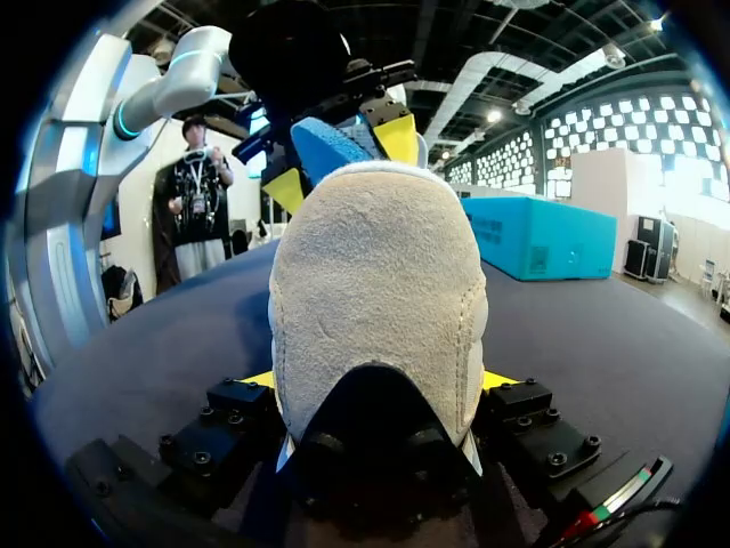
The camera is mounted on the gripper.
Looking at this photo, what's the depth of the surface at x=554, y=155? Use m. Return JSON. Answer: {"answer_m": 3.98}
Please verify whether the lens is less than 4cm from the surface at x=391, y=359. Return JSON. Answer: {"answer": false}
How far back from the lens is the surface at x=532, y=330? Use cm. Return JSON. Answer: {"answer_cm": 21}
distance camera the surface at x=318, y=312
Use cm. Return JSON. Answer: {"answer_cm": 6}
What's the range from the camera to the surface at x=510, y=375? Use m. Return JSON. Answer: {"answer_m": 0.15}
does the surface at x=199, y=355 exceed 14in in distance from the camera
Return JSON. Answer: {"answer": false}
